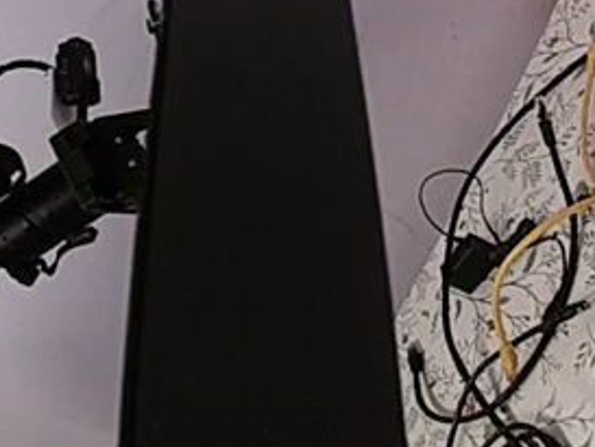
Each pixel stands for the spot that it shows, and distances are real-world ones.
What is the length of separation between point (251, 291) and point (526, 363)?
55.3 cm

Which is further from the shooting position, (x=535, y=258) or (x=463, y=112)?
(x=463, y=112)

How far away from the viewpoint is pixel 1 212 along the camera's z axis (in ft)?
1.820

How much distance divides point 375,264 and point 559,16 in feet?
2.576

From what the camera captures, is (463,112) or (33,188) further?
(463,112)

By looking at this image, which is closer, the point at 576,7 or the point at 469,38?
the point at 576,7

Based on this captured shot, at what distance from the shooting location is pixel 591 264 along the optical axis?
0.556m

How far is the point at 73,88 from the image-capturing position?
562mm

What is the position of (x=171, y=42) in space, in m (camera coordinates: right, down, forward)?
(-0.016, -0.023, 0.091)

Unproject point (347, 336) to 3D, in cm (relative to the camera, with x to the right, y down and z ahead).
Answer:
(0.5, 1.1, 7.1)

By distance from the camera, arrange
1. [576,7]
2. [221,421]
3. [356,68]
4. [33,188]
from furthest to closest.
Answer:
1. [576,7]
2. [33,188]
3. [356,68]
4. [221,421]

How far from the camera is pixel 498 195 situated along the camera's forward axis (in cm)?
74.5

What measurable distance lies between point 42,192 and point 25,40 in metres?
0.297

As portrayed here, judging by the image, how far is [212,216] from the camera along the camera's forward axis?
0.078 metres

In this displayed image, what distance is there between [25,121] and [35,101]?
26 mm

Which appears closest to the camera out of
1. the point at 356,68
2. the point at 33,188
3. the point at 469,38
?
the point at 356,68

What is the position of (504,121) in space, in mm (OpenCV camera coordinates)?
(231, -111, 802)

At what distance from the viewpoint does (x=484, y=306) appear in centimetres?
68.0

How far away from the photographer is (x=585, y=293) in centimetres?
54.8

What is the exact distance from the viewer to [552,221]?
609 mm

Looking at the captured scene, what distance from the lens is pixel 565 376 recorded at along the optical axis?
526 mm

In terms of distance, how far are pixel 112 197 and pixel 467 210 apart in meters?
0.413

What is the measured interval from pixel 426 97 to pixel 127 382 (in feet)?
2.687
